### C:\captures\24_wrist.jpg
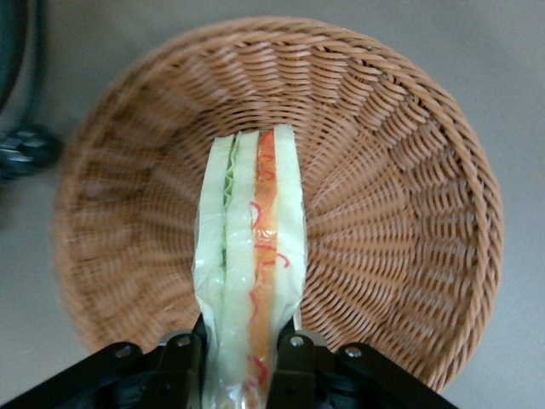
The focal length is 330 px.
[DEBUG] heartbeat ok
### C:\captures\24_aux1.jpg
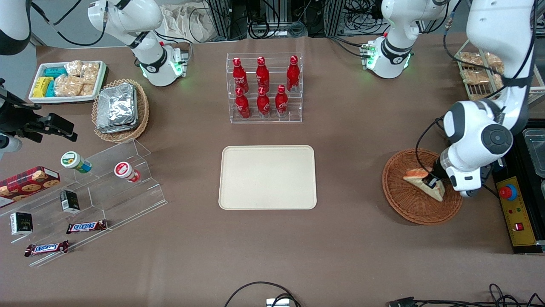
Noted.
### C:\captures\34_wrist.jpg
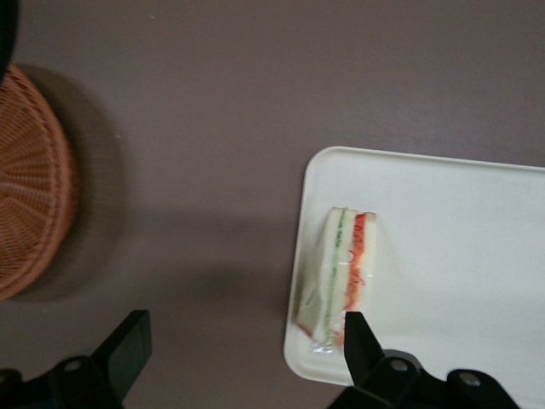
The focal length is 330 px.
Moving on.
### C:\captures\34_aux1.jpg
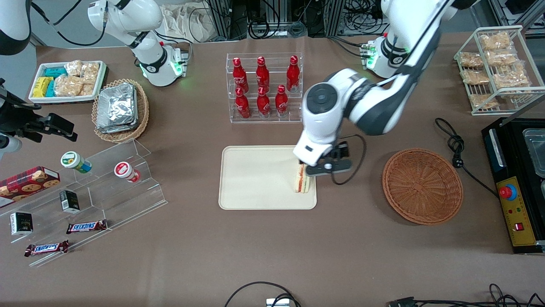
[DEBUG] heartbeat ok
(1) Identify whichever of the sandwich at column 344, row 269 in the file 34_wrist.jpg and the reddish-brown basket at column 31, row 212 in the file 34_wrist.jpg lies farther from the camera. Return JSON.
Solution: {"value": "reddish-brown basket"}
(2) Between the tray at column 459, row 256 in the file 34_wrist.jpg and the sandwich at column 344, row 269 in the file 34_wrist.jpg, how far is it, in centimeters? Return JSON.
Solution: {"value_cm": 13.5}
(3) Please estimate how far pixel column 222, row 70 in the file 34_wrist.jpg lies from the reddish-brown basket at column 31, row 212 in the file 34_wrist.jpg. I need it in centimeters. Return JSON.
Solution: {"value_cm": 28.6}
